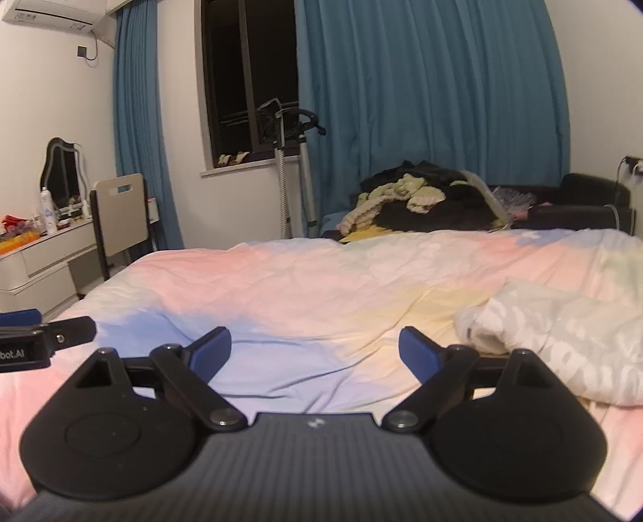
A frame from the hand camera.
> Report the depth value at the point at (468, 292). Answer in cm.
About 44 cm.
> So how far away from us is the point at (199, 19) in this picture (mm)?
The point at (199, 19) sits about 1488 mm away.
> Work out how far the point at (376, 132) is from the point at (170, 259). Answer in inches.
~52 in
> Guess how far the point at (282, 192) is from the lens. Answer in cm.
The camera is 139 cm from the point at (282, 192).
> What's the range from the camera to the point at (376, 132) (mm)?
Roughly 1546 mm from the viewpoint.
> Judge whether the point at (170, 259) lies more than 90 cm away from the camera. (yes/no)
no
